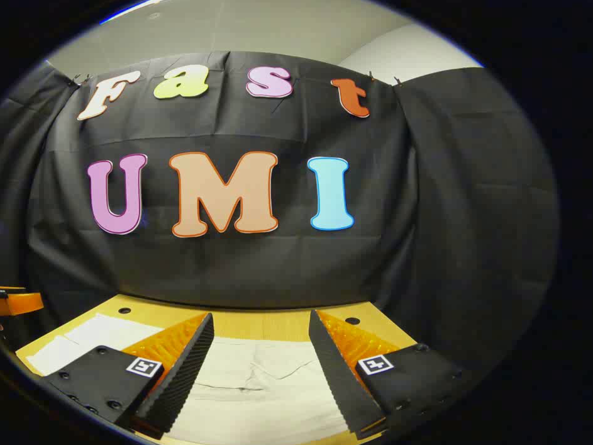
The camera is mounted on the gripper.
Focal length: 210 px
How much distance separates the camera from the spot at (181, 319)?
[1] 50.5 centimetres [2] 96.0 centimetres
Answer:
1
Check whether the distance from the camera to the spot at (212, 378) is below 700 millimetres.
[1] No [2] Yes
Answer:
2
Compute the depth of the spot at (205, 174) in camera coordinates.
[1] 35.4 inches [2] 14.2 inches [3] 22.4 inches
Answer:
3
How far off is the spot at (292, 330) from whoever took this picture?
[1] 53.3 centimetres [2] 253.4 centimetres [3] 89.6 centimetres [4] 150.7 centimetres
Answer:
1
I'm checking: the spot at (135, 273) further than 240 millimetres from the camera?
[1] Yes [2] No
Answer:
1
